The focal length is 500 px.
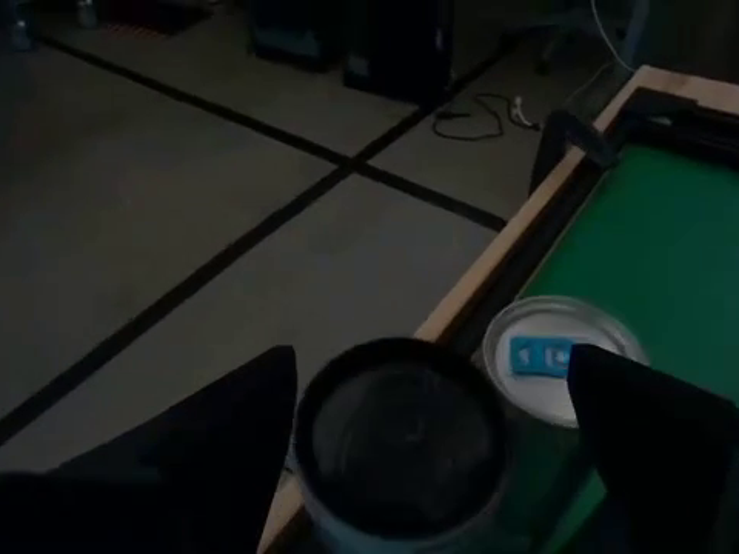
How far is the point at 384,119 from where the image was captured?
7.276 ft

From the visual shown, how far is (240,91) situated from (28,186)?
1.023 m

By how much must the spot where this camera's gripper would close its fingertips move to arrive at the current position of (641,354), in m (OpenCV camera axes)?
(0.076, 0.006, 0.051)

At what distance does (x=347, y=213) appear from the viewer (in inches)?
70.38

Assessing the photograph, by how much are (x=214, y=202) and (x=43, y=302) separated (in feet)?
2.108

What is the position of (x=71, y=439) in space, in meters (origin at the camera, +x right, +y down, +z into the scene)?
(-0.736, 0.402, 1.238)

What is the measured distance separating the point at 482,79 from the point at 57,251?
6.511 feet

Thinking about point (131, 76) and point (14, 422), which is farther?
point (131, 76)

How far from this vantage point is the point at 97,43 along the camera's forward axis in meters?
2.973

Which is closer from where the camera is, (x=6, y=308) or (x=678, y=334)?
(x=678, y=334)

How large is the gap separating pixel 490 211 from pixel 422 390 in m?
1.696

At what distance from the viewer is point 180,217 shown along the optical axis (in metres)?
1.816

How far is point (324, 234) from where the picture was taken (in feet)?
5.628

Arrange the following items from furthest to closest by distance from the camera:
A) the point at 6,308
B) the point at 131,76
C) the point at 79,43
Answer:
1. the point at 79,43
2. the point at 131,76
3. the point at 6,308

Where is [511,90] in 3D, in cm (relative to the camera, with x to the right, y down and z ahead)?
(67.9, -89.0, 235.4)

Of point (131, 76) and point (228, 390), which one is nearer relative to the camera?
point (228, 390)

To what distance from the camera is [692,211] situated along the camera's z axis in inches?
16.14

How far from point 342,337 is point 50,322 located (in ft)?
2.922

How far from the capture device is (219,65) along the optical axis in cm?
268.6

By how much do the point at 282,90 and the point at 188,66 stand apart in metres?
0.625

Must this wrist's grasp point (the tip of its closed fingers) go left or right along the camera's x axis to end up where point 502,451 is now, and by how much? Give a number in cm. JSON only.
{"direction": "right", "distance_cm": 2.0}

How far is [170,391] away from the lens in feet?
4.328

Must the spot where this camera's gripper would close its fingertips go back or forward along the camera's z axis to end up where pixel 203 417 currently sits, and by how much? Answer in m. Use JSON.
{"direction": "back", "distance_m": 0.037}

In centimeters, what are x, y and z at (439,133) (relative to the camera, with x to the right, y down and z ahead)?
(30.0, -61.4, 212.5)

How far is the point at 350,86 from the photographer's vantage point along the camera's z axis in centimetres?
246.7

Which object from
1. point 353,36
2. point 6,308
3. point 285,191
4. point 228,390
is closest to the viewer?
point 228,390

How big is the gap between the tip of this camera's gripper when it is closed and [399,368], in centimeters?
3.0
